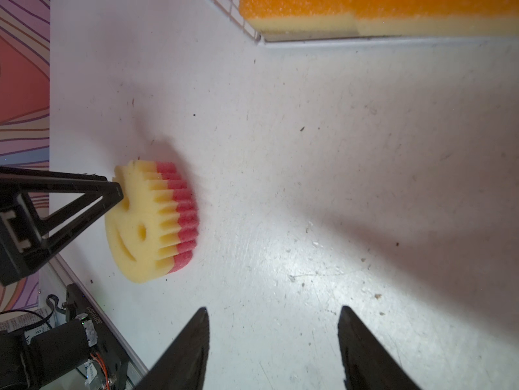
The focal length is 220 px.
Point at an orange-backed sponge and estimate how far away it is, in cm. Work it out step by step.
Pixel: (151, 224)
Edges: (131, 161), (168, 272)
Span in pixels = √((168 - 131)² + (272 - 161)²) = 117 px
Real span ≈ 9.8 cm
Distance = focal length × real span / span in pixels = 220 × 9.8 / 117 = 18.4 cm
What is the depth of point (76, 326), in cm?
32.4
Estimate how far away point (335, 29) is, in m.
0.113
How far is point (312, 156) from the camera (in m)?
0.143
